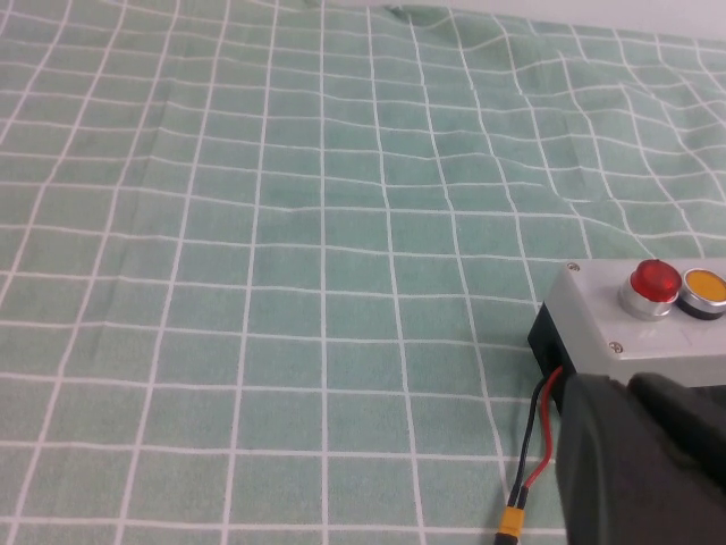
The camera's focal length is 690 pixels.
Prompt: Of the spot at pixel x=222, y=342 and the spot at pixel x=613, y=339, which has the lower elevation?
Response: spot at pixel x=222, y=342

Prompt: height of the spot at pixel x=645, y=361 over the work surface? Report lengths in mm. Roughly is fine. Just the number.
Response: 62

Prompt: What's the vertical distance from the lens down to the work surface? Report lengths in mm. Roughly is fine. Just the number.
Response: 331

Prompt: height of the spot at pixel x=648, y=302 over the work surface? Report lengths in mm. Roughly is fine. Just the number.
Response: 77

